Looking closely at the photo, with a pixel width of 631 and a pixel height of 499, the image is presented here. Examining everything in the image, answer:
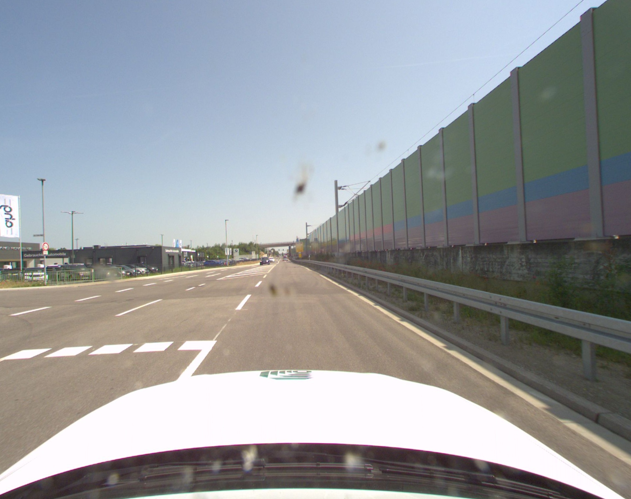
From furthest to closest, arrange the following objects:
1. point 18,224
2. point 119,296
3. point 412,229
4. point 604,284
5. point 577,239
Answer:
point 18,224, point 412,229, point 119,296, point 577,239, point 604,284

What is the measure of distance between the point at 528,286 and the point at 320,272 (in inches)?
704

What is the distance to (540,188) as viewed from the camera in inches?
338

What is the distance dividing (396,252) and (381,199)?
460cm

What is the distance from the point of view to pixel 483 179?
426 inches

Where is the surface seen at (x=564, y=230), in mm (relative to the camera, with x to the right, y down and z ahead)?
(5624, -435, 7977)

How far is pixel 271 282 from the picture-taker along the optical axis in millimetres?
17050

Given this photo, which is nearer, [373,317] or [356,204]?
[373,317]

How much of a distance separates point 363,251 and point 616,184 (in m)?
18.5

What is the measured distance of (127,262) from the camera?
46.5m

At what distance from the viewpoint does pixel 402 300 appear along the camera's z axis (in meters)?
9.21

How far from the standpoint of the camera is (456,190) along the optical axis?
12.4 meters

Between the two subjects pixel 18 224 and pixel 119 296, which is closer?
pixel 119 296

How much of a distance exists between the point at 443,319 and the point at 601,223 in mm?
3756

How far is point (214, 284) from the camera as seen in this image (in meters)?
16.4

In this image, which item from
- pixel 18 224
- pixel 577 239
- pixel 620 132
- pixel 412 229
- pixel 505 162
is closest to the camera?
pixel 620 132

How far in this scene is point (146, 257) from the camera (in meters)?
46.8

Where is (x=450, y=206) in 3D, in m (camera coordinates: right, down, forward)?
(5.06, -1.60, 12.80)

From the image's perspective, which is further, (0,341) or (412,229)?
(412,229)

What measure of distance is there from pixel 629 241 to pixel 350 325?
512 cm

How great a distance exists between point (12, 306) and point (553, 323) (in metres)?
16.1

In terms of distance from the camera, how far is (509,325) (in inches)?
247

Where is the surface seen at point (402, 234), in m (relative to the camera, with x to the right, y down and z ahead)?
(4.57, -0.78, 17.70)
